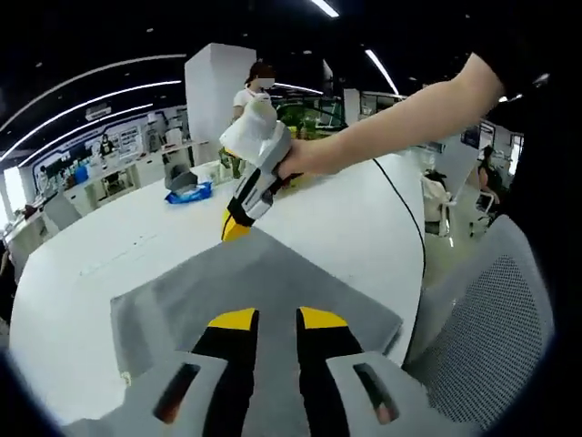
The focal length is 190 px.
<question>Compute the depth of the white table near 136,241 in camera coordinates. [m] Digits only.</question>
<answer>0.402</answer>
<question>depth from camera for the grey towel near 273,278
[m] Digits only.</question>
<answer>0.307</answer>
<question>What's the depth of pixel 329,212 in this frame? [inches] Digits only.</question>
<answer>19.7</answer>
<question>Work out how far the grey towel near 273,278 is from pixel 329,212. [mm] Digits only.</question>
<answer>265</answer>
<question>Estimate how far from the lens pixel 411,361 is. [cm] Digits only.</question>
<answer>15.8</answer>
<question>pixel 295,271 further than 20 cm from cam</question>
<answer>Yes.</answer>
